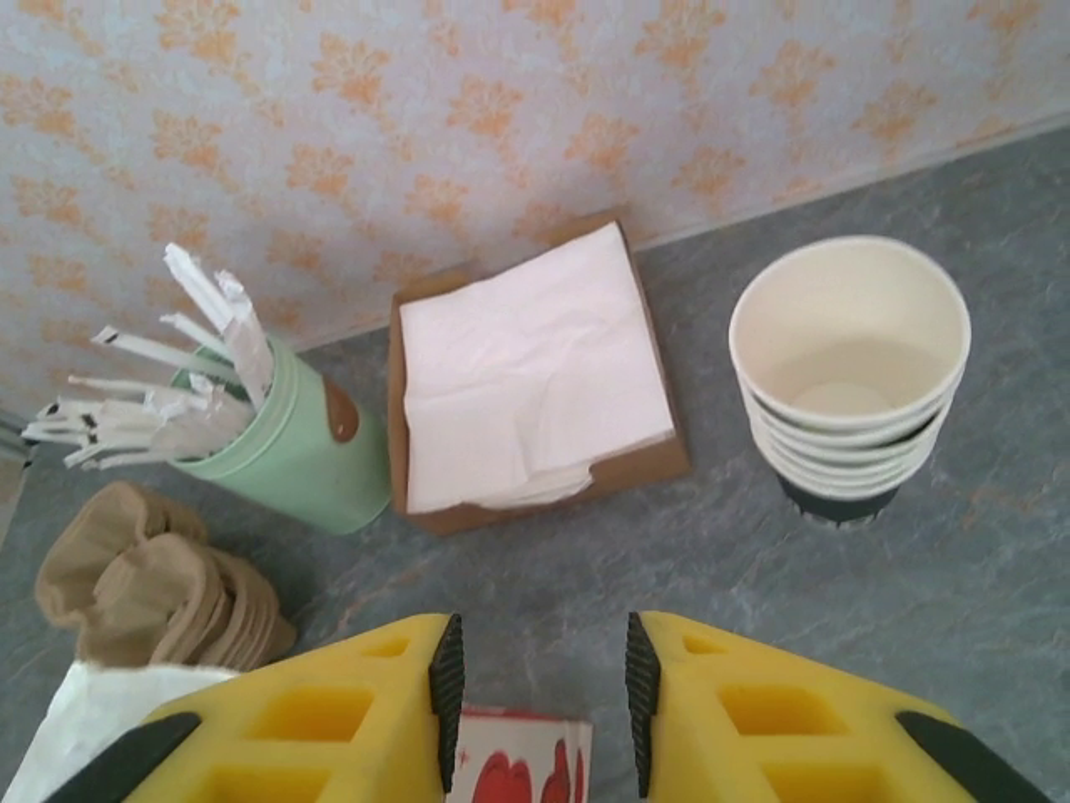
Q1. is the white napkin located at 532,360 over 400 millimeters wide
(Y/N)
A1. N

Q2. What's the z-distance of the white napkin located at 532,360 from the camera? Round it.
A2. About 50 centimeters from the camera.

